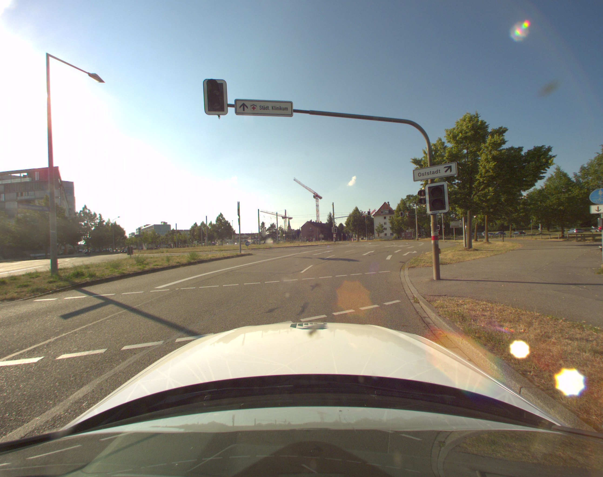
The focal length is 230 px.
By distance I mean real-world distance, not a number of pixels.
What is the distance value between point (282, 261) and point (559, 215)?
114 ft

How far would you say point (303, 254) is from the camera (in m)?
20.5

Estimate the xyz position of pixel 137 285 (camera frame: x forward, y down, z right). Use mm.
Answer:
(8073, 1691, -6029)

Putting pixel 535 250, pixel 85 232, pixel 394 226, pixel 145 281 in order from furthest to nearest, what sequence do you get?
1. pixel 394 226
2. pixel 85 232
3. pixel 535 250
4. pixel 145 281

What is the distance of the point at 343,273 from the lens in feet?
31.1

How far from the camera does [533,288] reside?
5.59 meters

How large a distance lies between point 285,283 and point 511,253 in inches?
543

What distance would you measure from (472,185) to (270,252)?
733 inches

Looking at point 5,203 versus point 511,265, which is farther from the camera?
point 5,203

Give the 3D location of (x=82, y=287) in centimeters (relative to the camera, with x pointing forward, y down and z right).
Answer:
(791, 175, -784)

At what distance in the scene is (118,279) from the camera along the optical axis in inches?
366

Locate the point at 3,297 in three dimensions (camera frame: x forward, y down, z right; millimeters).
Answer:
(6519, 1705, -8720)

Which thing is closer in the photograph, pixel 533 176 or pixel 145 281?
pixel 145 281

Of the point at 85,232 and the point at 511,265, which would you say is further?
the point at 85,232

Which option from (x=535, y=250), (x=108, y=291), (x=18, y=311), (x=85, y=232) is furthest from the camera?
(x=85, y=232)

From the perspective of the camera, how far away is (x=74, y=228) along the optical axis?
49.9 meters

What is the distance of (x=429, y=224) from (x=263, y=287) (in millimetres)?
67139

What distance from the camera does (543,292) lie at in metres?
5.16

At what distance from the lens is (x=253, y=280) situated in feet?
27.6

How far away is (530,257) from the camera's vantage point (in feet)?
36.8

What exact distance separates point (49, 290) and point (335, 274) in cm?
955

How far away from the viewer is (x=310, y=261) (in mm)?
14344

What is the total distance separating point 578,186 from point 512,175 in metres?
13.8
